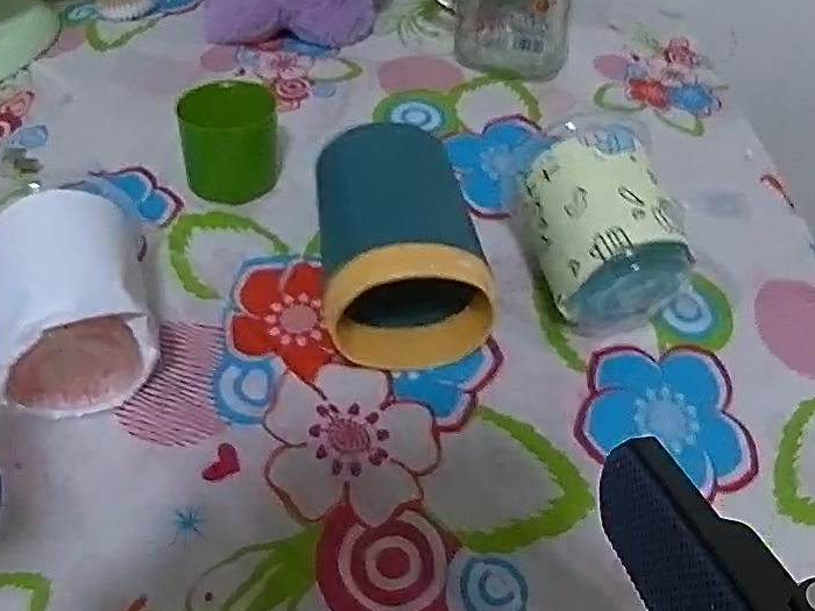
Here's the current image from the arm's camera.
the green cup how wide
A rough figure will do.
5 cm
Camera-to-green cup range? A rough figure will do.
34 cm
